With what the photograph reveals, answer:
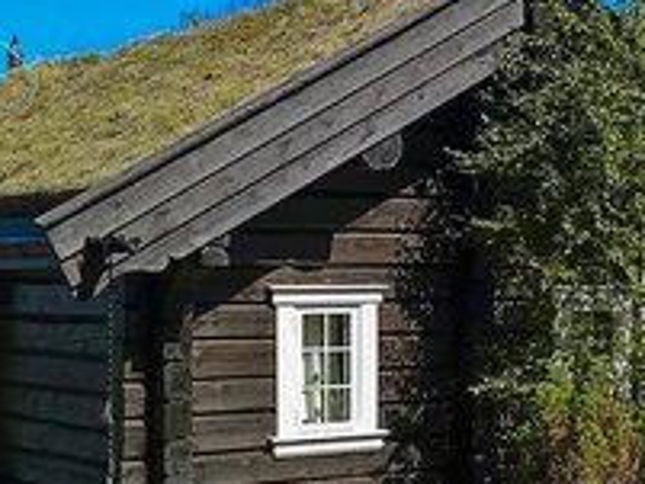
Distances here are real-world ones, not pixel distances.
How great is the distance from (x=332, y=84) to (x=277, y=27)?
2567 millimetres

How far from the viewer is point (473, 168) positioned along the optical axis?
1121 cm

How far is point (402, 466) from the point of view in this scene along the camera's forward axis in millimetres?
11660

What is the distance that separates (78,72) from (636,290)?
7109 mm

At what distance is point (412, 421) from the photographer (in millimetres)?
11701

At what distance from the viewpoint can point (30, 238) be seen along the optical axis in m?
10.9

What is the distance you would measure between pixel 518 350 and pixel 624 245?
46.5 inches

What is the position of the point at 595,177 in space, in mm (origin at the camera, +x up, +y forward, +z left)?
(470, 10982, -1966)

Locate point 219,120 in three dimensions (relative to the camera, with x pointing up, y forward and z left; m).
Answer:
(0.79, 10.28, 0.66)

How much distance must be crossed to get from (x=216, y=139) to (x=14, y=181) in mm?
2302

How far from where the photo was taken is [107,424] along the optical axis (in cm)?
1082

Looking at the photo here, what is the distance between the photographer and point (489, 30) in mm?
11526

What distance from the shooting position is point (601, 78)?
1107 cm

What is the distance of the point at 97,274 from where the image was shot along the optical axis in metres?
9.83

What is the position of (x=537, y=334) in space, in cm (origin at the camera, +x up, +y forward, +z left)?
(-69, 1137, -160)

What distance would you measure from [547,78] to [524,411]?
8.21 ft

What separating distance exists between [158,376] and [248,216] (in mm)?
1279

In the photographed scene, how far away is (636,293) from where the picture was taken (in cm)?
1089
